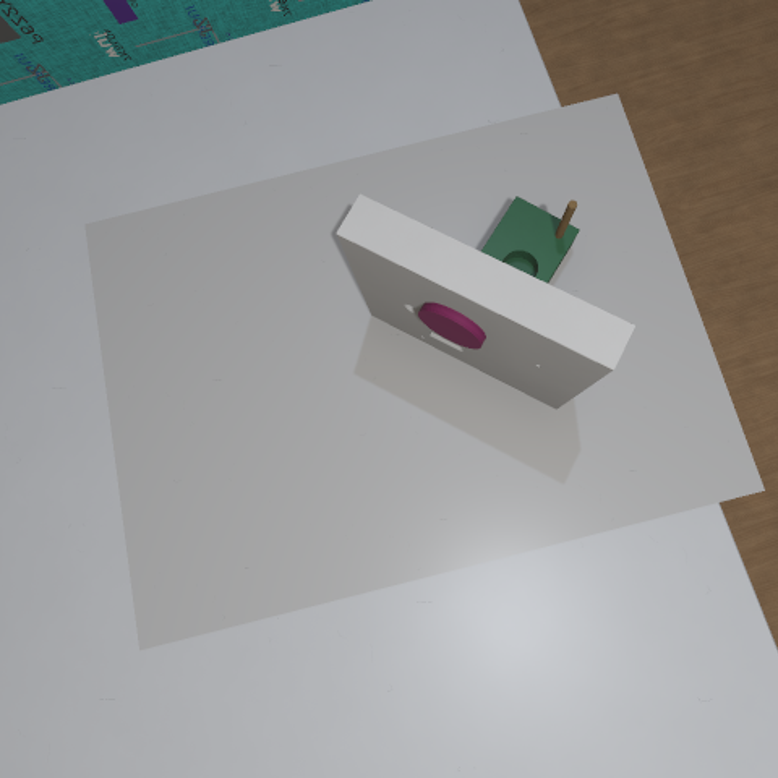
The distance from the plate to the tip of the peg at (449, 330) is 7 mm.
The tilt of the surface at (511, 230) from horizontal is 0°.
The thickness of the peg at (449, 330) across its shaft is 53 mm.
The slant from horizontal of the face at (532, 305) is 0°.
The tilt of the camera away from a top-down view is 12°.
